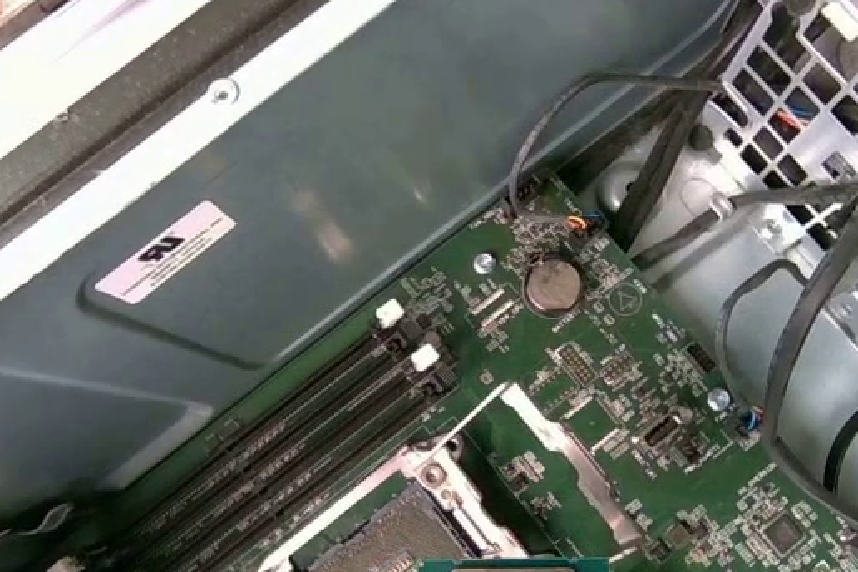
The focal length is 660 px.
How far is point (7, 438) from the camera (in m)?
0.166
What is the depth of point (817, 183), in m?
0.232
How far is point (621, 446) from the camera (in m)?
0.242
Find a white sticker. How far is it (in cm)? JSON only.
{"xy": [180, 245], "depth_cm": 14.3}
